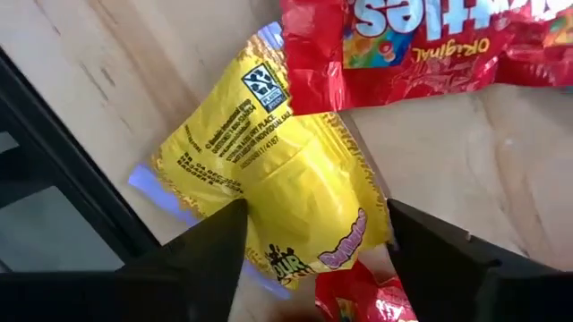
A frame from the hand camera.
1. Splitting the image with a vertical line between the yellow candy located at (286, 180) and the red packet located at (403, 45), is the red packet located at (403, 45) in the right or left part?
right
2. From the camera's view, to catch the red packet located at (403, 45) before it topples sideways into the yellow candy located at (286, 180), put the support on its left or right side?
left
